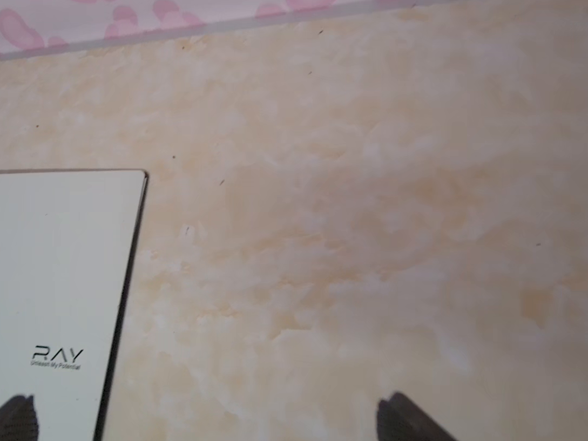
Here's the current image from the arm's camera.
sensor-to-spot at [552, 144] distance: 28.7 cm.
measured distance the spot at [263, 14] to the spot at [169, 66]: 11.6 cm.
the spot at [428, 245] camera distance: 26.5 cm.
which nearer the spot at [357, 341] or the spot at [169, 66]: The spot at [357, 341].
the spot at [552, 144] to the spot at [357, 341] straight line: 17.9 cm.
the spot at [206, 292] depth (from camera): 25.9 cm.
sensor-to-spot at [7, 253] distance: 28.0 cm.
